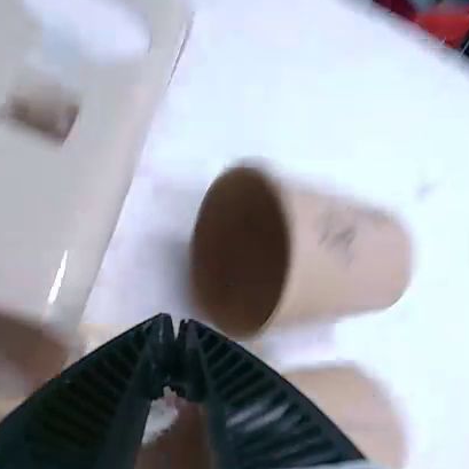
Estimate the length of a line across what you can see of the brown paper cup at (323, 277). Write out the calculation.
Actual size ≈ 9.7 cm
Edges: (193, 235), (395, 300)
Size in pixels = √((395 - 193)² + (300 - 235)²) = 212 px
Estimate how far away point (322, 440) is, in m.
0.09
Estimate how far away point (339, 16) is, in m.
0.39
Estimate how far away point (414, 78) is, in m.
0.40
